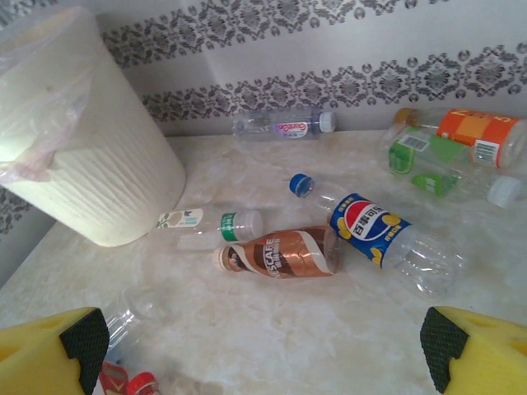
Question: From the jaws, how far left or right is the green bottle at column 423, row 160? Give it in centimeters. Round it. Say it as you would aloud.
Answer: right: nineteen centimetres

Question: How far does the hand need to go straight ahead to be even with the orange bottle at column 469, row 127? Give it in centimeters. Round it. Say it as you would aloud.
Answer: thirty-one centimetres

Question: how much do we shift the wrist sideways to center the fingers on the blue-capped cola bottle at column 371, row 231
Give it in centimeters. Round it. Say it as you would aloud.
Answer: right: eleven centimetres

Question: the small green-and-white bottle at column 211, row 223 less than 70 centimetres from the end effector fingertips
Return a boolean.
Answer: true

